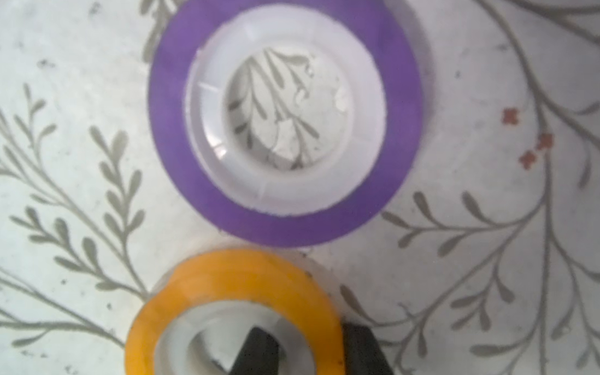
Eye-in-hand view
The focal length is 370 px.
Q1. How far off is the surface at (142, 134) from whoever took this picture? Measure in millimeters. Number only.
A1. 84

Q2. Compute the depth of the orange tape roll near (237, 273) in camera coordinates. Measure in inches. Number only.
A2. 3.5

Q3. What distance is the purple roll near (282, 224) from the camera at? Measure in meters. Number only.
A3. 0.083

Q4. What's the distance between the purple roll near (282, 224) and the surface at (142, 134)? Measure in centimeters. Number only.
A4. 3.8

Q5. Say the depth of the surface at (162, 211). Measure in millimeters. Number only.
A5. 92

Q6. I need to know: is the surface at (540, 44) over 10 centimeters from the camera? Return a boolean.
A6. false

